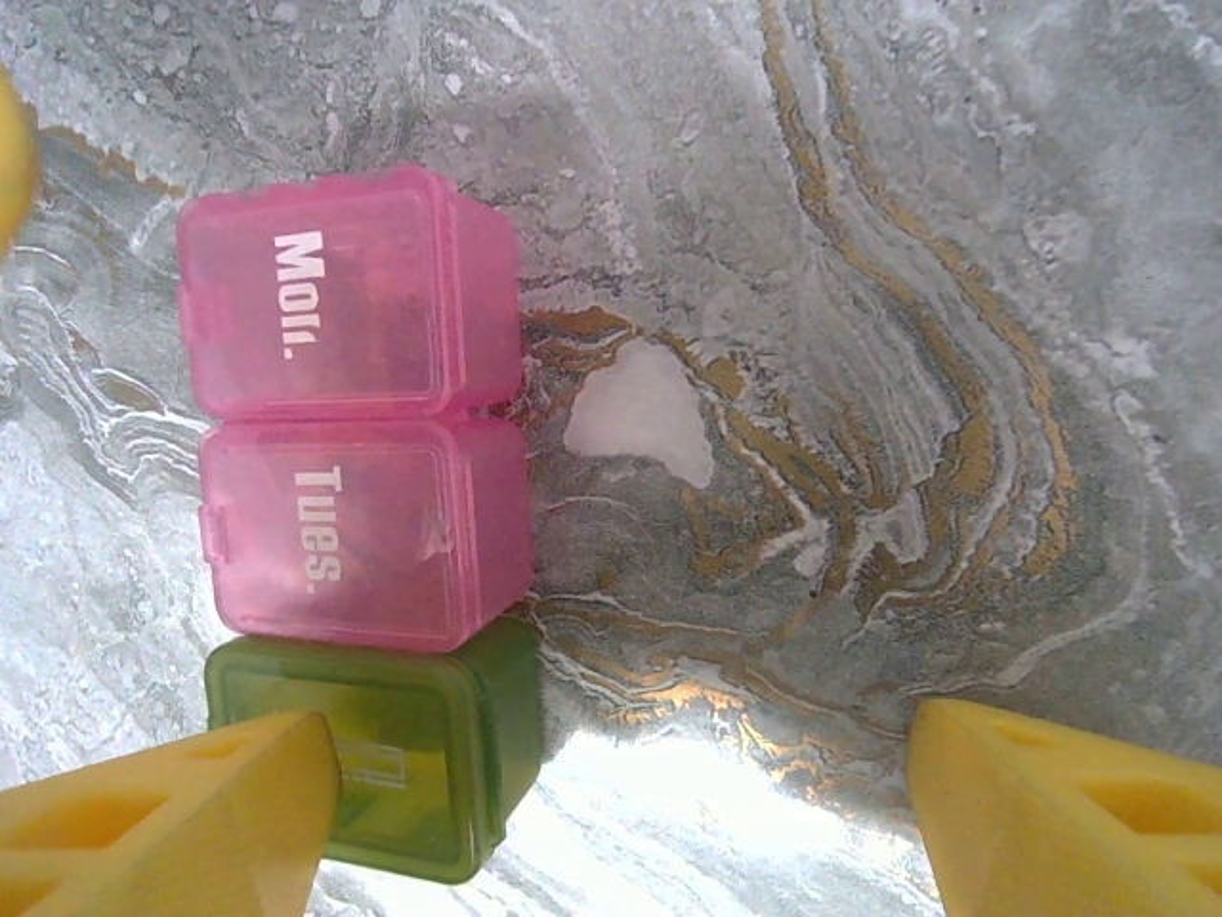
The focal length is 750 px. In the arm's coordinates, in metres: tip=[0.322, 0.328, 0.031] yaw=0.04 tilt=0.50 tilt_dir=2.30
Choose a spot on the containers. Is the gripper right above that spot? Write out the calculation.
Containers: at (354, 411)
Where the gripper would land: (652, 702)
Error right in the image ≈ -0.029 m
Error up in the image ≈ 0.042 m
Image right, in the arm's axes = (cos(yaw), sin(yaw)) = (cos(0.04), sin(0.04)) = (0.999, 0.040)
Image up, in the arm's axes = (-sin(yaw), cos(yaw)) = (-0.040, 0.999)
Move = error right × image right + error up × image up = -0.029 × (0.999, 0.040) + 0.042 × (-0.040, 0.999) = (-0.031, 0.041) m
Goal = tip + move = (0.322, 0.328) + (-0.031, 0.041) = (0.291, 0.369) m
Distance to move = √((-0.031)² + 0.041²) = 0.051 m
Lined up (within 0.02 m)? 0.051 ≥ 0.02, so no
